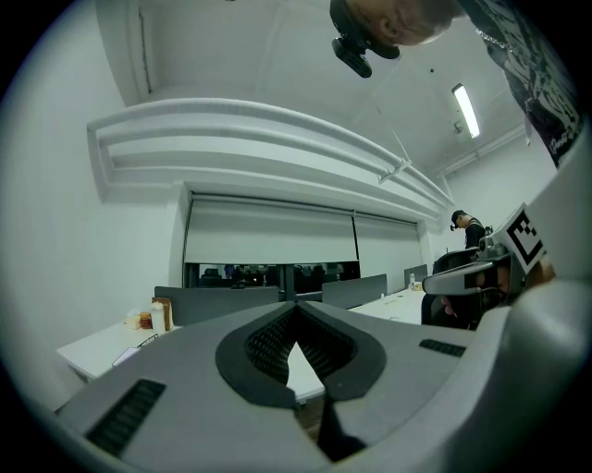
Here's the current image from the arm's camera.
> Looking at this photo, would you say pixel (187,124) is nearer to the camera than pixel (261,214)?
yes
> Next, the distance between pixel (246,262) and pixel (394,172). [centimeters]
distance from pixel (246,262) to pixel (394,172) is roughly 165.5 cm
> How far is it from pixel (261,214) over to pixel (247,197)? [centimeters]
A straight line from pixel (261,214) to pixel (247,197) would be 20.5 cm long.
> From the camera's point of view, which is nearer: pixel (286,135) or pixel (394,172)?
Between pixel (286,135) and pixel (394,172), the lens is nearest to pixel (286,135).
> Estimate how far from the lens pixel (246,262) is. [centimeters]
The estimated depth of pixel (246,262) from the camera is 112.7 cm.
> the depth at pixel (361,152)? [centimeters]
Looking through the camera, pixel (361,152) is about 139.6 cm away.
